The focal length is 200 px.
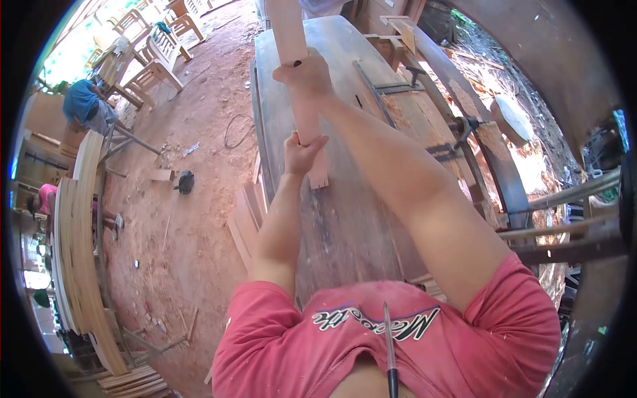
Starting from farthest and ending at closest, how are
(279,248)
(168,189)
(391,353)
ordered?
(168,189), (279,248), (391,353)

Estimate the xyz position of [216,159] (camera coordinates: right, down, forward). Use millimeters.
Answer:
(-921, -354, 1564)

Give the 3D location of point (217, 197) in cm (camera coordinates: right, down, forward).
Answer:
(-85.7, -2.8, 148.9)

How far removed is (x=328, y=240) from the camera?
58.6 cm

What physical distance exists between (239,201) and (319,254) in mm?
1004

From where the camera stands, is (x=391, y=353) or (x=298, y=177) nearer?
(x=391, y=353)

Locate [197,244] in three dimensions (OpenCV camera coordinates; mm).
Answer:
(-1042, 364, 1426)

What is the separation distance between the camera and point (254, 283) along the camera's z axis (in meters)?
0.299

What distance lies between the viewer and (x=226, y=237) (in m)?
1.420

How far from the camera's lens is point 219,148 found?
1.563m

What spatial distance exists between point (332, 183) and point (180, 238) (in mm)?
1539

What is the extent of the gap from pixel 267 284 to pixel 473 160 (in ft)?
3.246

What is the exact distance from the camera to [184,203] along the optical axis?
1498 mm

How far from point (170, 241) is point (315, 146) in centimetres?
171.7

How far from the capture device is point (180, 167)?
155.9 cm

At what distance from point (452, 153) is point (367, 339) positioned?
688 millimetres

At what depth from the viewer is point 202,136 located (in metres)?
1.613

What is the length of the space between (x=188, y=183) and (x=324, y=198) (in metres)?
1.489

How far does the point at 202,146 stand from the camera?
1591mm

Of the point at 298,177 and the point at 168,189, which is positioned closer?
the point at 298,177

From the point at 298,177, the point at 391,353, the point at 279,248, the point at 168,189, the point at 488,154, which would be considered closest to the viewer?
the point at 391,353

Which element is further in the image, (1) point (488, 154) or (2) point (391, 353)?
(1) point (488, 154)

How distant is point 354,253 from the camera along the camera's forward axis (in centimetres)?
57.0
